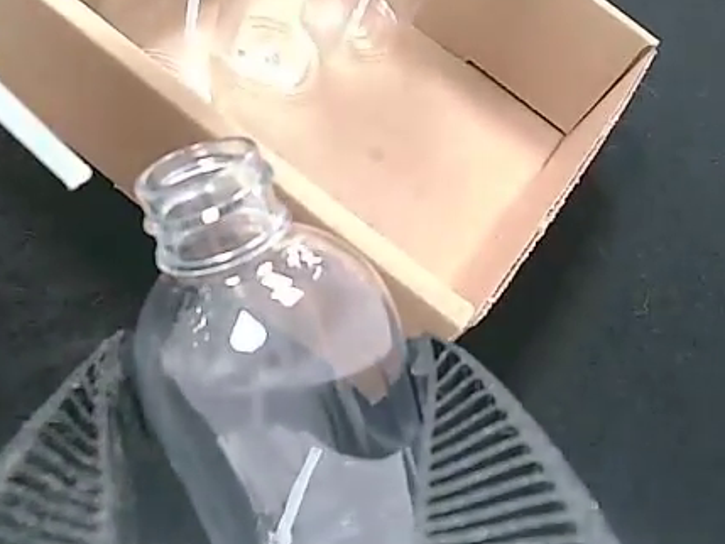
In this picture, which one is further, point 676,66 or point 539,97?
point 676,66

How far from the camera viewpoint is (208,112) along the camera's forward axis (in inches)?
7.30

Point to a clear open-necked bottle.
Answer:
(272, 360)

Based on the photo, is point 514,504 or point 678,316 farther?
point 678,316

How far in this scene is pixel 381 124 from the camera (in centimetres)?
27.2

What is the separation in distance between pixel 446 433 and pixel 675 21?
323 millimetres

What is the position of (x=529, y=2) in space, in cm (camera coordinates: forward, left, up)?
(27.4, -5.8, 9.5)

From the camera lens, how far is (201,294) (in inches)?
4.42

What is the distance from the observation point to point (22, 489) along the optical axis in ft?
0.303

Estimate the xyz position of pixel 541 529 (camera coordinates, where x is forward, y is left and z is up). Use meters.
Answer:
(0.091, -0.020, -0.029)

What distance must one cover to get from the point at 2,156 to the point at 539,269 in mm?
173

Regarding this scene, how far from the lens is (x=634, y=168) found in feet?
0.999

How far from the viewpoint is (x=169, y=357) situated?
4.50 inches

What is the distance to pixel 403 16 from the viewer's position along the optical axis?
0.296 m

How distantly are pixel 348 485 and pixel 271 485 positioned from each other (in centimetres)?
1.2

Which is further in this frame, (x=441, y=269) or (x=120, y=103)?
(x=441, y=269)

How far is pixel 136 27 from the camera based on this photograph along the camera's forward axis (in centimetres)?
24.5
